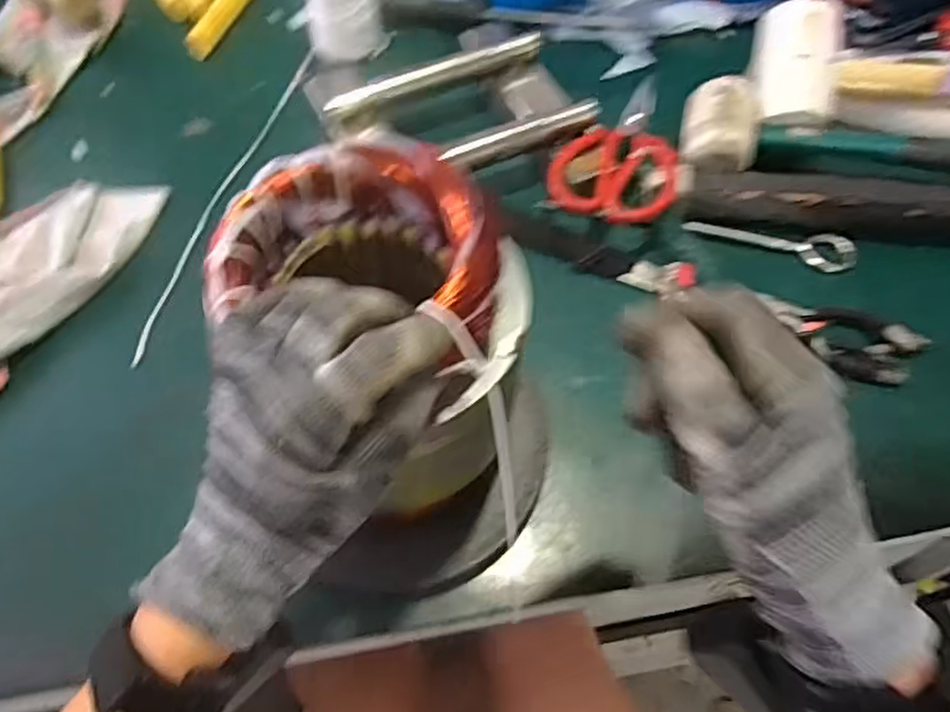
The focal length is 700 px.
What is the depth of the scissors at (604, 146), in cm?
53.0
